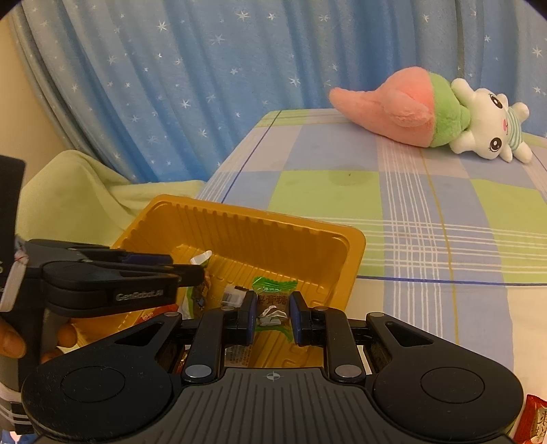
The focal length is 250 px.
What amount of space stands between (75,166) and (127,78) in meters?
0.425

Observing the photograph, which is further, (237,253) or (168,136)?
(168,136)

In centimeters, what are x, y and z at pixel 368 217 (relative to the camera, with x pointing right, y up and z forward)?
(11.5, 2.3, 29.3)

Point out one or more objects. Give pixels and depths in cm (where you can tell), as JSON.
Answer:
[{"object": "blue starred curtain", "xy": [171, 85], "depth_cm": 61.2}, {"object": "red snack packet", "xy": [535, 424]}, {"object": "green wrapped candy", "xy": [273, 290], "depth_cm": 14.2}]

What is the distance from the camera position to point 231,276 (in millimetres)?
283

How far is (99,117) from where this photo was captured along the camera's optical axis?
0.774 meters

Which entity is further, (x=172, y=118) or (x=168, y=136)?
(x=168, y=136)

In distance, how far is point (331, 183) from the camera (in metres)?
0.347

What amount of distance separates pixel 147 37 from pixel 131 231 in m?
0.612

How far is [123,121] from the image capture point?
2.530 feet

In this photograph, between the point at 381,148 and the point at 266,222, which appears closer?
the point at 266,222

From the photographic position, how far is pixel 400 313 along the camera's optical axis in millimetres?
210

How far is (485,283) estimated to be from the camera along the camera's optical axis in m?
0.195

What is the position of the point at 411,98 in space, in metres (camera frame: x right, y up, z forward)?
(0.195, 0.194, 0.283)

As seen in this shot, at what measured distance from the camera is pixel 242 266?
0.289 metres

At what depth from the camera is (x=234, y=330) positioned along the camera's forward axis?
8.9 cm

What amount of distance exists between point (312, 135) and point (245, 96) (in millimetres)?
302

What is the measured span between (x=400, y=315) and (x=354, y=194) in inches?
6.85
